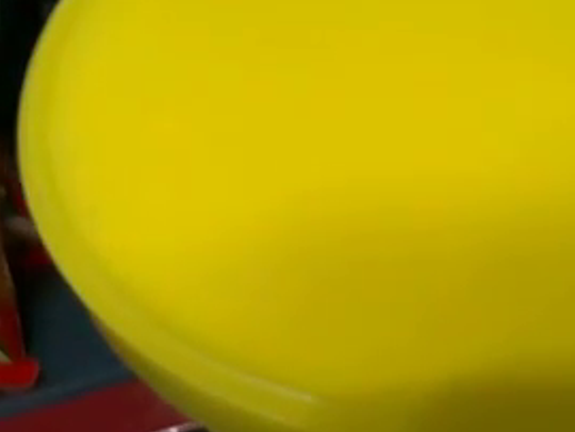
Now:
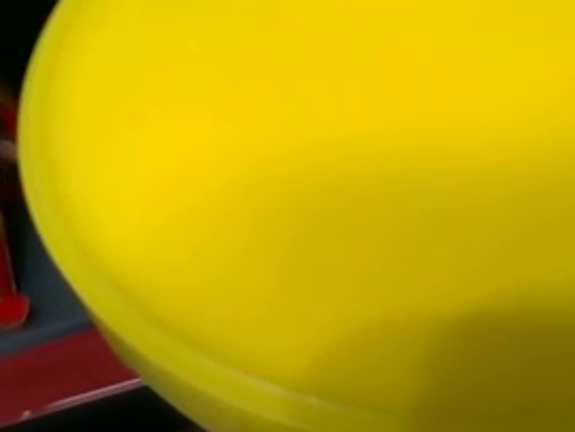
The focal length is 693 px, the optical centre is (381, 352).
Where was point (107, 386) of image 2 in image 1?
out of view
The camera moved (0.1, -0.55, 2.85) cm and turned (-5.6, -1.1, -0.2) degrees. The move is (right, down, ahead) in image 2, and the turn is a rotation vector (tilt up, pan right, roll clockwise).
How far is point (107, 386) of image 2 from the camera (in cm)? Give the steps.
In image 1: out of view, so can't triangulate
Estimated depth ≈ 37.2 cm
